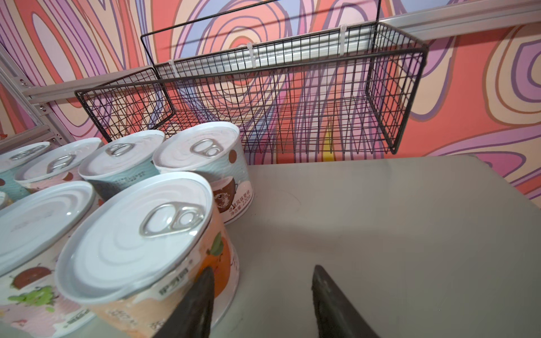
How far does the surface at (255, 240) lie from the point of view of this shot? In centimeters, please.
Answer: around 15.0 cm
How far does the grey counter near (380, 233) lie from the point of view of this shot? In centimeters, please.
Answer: around 13.4 cm
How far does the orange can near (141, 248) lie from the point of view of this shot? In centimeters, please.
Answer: around 8.7 cm
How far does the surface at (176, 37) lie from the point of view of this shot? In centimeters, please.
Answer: around 36.2 cm
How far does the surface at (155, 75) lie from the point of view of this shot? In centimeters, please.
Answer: around 35.1 cm
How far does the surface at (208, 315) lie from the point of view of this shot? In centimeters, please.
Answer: around 8.4 cm
